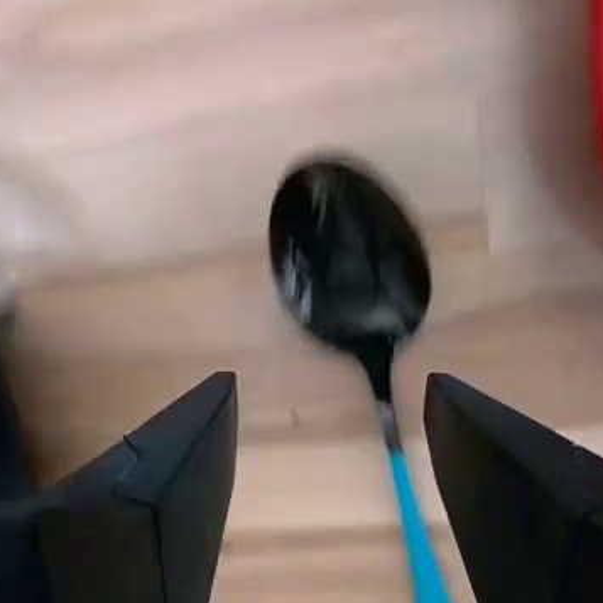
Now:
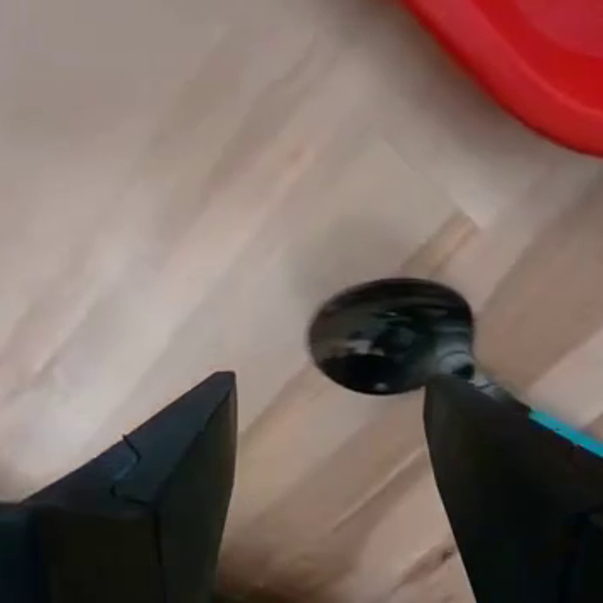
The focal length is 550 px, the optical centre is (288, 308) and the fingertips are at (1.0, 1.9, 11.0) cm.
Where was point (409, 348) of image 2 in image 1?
[351, 282]
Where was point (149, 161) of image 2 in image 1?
out of view
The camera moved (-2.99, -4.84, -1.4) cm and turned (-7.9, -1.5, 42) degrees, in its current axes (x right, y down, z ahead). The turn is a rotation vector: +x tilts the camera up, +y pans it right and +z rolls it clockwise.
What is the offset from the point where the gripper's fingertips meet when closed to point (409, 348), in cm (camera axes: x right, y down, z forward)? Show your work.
Match in image 1: (351, 282)
Lens distortion: small
Corrected for the turn = (351, 282) rotated by (7.9, 1.5, -42) degrees = (304, 170)
Disparity in y = 170 - 348 = -178 px
Pixels from centre = 170 - 308 = -138 px
Depth = (focal length × move down - pixels from centre × move ahead) / disparity = (550 × (-4.84) - (-138) × (-1.4)) / (-178) = (-2662 - 193.2) / (-178) = -2855.2 / (-178) = 16.0 cm
Right of the camera = (x - centre x) × depth / focal length = (409 - 288) × 16.0 / 550 = 3.5 cm
Down from the camera = (y - centre y) × depth / focal length = (348 - 308) × 16.0 / 550 = 1.2 cm
Offset = (right, down, depth) - fingertips = (3.5, 1.2, 16.0) - (1.0, 1.9, 11.0) = (2.5, -0.7, 5.0) cm
Is that point where the fingertips would close? no
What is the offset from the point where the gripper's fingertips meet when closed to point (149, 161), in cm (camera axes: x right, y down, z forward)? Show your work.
Match in image 1: out of view, so can't triangulate
Estimated depth ≈ 14.5 cm
Right of the camera = (x - centre x) × depth / focal length = (149 - 288) × 14.5 / 550 = -3.7 cm
Down from the camera = (y - centre y) × depth / focal length = (161 - 308) × 14.5 / 550 = -3.9 cm
Offset = (right, down, depth) - fingertips = (-3.7, -3.9, 14.5) - (1.0, 1.9, 11.0) = (-4.7, -5.8, 3.5) cm
Is that point where the fingertips would close? no
